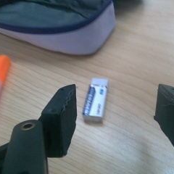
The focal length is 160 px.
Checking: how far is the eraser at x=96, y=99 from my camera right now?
14.5 cm

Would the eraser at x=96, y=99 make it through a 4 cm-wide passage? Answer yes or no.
yes

